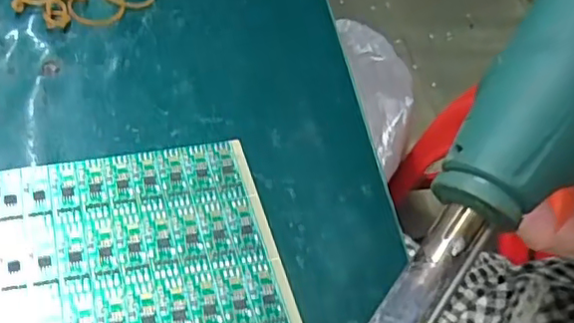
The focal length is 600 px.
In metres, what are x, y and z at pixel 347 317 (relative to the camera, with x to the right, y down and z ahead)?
(0.023, 0.061, 0.241)

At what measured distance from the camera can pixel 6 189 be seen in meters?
0.243

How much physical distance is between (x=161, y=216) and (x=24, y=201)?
59 mm

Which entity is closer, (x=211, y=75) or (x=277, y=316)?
(x=277, y=316)

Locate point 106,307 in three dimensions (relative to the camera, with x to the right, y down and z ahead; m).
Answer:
(-0.069, 0.056, 0.220)

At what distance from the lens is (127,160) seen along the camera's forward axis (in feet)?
0.872

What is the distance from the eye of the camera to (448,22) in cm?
173.9

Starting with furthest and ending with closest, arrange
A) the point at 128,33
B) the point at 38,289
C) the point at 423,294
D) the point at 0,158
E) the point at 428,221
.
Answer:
the point at 428,221, the point at 128,33, the point at 0,158, the point at 38,289, the point at 423,294

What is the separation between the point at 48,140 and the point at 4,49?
0.068 meters

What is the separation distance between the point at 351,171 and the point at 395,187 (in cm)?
66.0

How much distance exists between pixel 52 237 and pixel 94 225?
0.058ft

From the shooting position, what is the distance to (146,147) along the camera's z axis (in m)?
0.272

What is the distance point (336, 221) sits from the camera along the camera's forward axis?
0.268 meters

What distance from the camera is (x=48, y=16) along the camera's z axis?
0.315 meters

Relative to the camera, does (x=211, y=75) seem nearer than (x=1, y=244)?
No

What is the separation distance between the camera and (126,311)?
0.726ft

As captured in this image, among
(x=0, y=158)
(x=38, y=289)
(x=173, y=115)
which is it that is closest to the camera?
(x=38, y=289)

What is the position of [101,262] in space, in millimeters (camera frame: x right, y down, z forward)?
(-74, 41, 232)

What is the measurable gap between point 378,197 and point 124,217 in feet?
0.373

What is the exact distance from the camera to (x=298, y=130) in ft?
0.981

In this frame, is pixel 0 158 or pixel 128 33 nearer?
pixel 0 158

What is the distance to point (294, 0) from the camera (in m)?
0.370

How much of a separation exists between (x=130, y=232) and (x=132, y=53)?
114 millimetres
